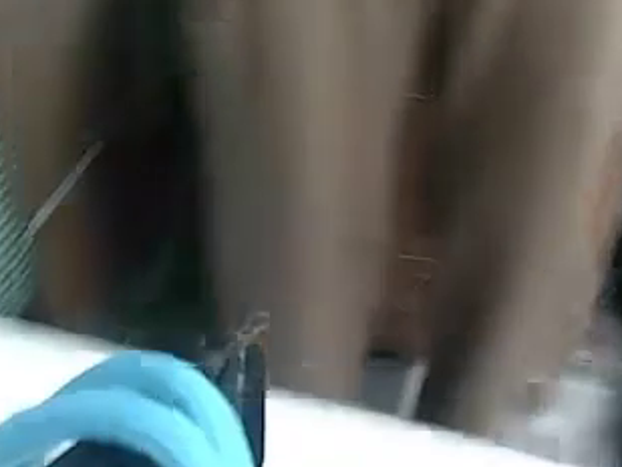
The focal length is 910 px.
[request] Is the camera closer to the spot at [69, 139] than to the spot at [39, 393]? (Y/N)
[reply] N
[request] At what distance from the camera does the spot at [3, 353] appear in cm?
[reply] 49.2 centimetres
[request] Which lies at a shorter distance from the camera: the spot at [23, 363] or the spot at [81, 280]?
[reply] The spot at [23, 363]
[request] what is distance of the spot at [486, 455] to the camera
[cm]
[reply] 45.6 centimetres
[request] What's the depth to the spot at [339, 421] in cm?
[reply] 46.7 centimetres
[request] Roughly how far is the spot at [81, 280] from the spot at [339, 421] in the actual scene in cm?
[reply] 127.9 centimetres
